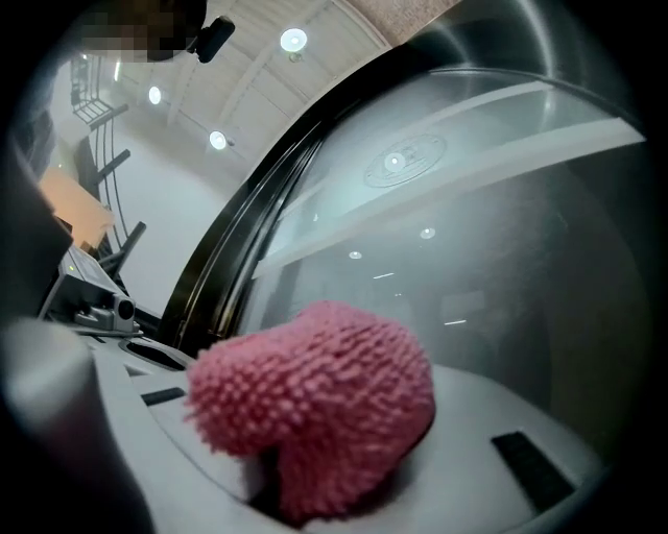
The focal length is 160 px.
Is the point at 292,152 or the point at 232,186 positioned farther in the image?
the point at 232,186

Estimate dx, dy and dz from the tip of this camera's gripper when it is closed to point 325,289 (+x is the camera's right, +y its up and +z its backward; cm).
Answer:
(-0.2, 2.8, -5.8)

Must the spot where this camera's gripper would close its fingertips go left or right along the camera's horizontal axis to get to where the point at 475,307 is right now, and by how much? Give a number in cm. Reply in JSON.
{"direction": "right", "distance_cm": 8.7}

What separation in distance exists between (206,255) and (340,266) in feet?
4.38

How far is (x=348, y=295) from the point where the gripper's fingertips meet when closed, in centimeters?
4.6

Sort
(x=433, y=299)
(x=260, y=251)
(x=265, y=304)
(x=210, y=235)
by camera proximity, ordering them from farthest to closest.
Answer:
(x=210, y=235) > (x=260, y=251) > (x=265, y=304) > (x=433, y=299)

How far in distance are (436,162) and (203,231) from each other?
5.03 meters

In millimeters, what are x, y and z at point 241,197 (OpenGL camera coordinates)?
(-913, 682, -1365)

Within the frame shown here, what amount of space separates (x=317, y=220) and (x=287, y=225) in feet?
0.41

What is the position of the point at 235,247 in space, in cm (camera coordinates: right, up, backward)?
(-20.4, 3.8, -29.5)

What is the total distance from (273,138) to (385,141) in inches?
196.53

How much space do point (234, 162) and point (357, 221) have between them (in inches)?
241.04

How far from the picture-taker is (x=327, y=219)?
240 mm

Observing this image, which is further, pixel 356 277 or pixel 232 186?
pixel 232 186

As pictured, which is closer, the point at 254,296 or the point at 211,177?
the point at 254,296

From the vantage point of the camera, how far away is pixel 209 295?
0.794ft

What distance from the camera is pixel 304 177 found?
1.641 ft

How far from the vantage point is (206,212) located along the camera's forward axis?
3.63 metres

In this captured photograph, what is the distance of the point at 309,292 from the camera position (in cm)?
18.1

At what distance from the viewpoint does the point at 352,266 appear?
153mm

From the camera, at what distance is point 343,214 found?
0.21m

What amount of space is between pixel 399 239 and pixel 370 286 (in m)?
0.05

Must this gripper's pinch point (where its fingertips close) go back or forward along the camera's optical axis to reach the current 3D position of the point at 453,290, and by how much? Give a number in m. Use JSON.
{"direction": "back", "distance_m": 0.025}

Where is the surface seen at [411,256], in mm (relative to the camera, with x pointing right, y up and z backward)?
(61, 8, -114)

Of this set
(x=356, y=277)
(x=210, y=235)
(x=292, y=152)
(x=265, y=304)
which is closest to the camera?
(x=356, y=277)

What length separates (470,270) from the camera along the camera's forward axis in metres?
0.08

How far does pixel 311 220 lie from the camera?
0.28 meters
